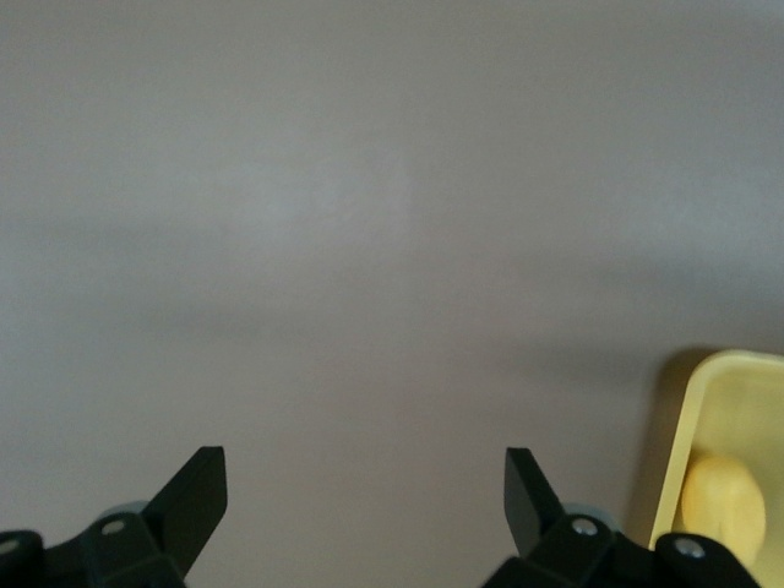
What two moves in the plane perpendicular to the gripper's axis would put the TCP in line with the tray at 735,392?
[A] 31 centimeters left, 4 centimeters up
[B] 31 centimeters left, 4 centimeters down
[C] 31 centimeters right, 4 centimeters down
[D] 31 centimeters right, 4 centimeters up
[C] 31 centimeters right, 4 centimeters down
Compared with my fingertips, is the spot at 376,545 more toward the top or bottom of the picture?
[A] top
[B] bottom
[B] bottom
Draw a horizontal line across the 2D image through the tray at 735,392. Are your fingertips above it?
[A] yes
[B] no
[B] no
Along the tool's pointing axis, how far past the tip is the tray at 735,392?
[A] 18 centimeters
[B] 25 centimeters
[B] 25 centimeters
